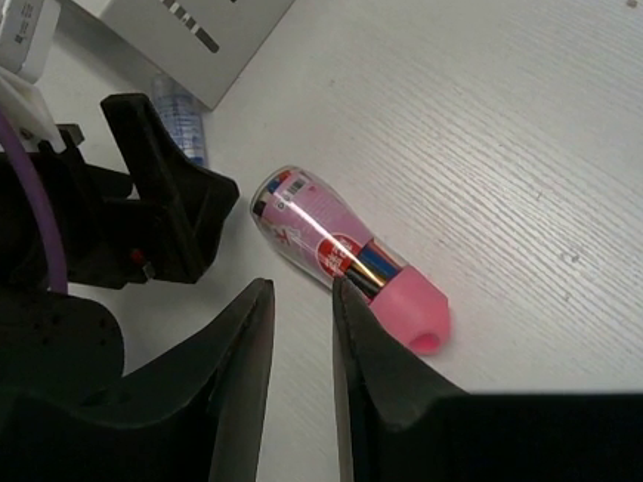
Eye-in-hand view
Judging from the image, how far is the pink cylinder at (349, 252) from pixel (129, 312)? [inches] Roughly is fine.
around 7 inches
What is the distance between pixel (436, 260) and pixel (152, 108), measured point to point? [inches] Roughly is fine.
around 7 inches
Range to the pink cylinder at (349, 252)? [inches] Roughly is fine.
around 13 inches
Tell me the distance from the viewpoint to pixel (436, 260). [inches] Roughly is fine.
around 14 inches
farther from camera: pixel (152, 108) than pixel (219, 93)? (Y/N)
N
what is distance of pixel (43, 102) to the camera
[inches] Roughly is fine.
around 10 inches
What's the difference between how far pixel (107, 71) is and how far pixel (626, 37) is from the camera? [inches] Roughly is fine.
around 4 inches
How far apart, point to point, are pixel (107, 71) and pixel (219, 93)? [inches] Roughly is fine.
around 4 inches
